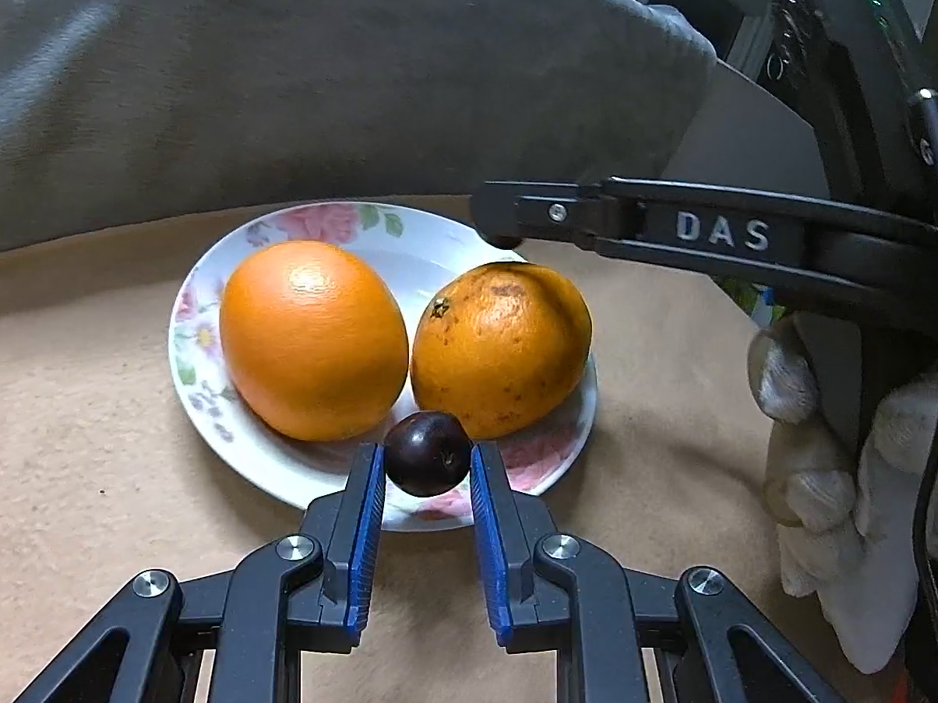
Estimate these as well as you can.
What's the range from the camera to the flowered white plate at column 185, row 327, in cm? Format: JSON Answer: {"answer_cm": 16.7}
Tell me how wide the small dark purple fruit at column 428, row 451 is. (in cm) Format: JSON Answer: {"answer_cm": 2.2}
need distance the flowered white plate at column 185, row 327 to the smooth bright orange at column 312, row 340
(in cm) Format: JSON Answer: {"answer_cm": 6.3}
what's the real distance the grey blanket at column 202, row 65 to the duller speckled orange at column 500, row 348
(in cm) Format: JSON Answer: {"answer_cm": 17.7}
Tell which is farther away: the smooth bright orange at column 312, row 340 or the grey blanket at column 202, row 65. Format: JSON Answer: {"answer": "grey blanket"}
